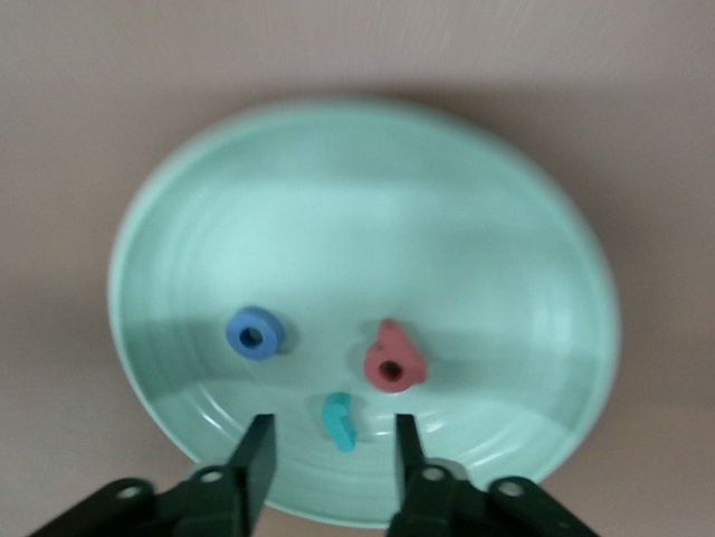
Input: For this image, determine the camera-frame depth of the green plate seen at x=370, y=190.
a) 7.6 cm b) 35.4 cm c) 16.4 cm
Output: c
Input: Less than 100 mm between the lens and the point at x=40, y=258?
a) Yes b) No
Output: b
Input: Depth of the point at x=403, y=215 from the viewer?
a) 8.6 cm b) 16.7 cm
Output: b
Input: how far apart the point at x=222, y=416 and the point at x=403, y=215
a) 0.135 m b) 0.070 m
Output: a
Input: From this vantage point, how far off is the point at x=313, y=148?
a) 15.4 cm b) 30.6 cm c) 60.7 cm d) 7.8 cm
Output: a
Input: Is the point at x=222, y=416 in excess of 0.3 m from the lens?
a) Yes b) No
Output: b
